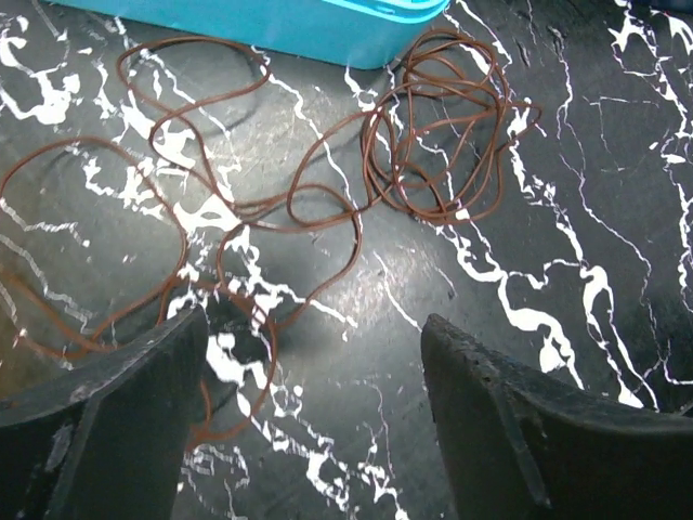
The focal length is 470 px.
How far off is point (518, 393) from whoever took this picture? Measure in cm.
8.4
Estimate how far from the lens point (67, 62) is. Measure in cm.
19.6
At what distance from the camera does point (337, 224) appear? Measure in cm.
23.1
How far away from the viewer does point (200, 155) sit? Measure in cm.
21.2
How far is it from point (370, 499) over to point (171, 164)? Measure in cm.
19.5
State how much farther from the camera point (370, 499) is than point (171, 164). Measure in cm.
3.4
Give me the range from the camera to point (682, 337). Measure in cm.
28.9
